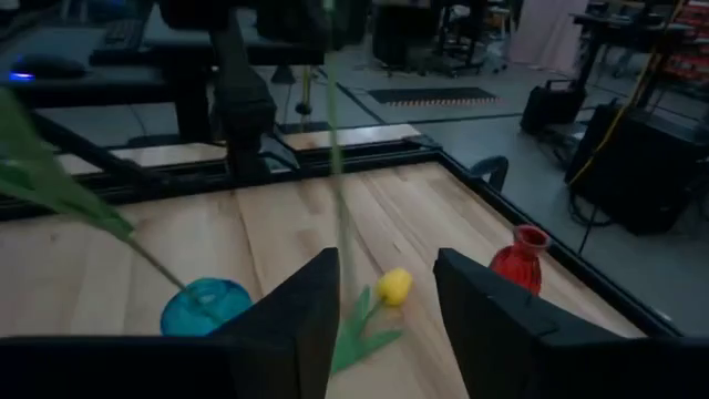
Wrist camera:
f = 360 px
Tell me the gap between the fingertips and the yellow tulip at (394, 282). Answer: 11.9 inches
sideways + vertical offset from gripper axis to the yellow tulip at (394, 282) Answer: 1.2 inches to the right; 6.7 inches down
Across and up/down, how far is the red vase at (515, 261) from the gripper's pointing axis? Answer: 5.9 inches to the right; 5.1 inches down
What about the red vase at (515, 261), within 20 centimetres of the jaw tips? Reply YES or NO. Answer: NO
